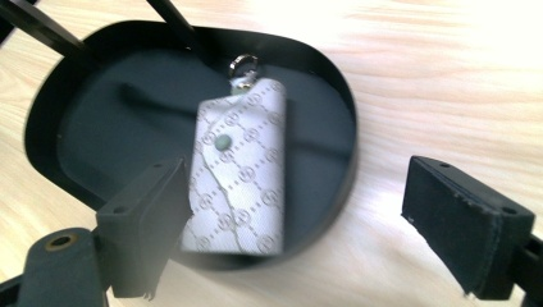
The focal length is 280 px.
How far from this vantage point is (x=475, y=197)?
6.9 centimetres

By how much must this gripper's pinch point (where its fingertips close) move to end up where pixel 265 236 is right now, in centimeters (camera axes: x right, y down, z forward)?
(-1.2, 3.7, 3.4)

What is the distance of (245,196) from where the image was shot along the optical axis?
0.15 m

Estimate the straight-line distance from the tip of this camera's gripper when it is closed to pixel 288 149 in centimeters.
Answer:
7.0

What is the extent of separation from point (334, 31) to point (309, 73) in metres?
0.04

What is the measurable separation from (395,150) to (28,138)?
294 millimetres

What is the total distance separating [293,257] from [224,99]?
108mm

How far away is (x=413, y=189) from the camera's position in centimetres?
9.3

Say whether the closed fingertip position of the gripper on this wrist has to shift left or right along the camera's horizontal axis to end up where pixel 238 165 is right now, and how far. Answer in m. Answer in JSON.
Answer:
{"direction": "left", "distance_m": 0.027}

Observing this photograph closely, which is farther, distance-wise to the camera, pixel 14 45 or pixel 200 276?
pixel 14 45

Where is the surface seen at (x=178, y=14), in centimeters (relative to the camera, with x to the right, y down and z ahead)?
(-6.5, -9.7, 19.4)

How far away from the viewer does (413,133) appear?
0.533 ft

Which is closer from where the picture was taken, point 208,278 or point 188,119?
point 208,278

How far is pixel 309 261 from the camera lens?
154 millimetres

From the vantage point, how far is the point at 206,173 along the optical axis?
166mm

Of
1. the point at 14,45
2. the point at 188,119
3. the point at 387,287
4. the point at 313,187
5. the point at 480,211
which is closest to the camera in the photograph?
the point at 480,211

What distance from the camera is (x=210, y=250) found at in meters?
0.15

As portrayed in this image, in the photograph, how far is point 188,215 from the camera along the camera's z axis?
0.322 feet

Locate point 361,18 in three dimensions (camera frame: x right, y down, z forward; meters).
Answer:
(0.068, -0.101, 0.207)

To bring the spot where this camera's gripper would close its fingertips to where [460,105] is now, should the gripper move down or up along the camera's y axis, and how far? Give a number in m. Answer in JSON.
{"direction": "up", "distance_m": 0.034}

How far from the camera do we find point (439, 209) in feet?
0.26

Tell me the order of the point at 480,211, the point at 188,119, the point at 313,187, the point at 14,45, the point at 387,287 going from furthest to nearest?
the point at 14,45, the point at 188,119, the point at 313,187, the point at 387,287, the point at 480,211

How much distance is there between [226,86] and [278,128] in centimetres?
7.5

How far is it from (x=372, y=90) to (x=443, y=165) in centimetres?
10.5

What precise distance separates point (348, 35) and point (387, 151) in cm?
9.6

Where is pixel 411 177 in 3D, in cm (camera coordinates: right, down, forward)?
(4.8, 0.8, 9.4)
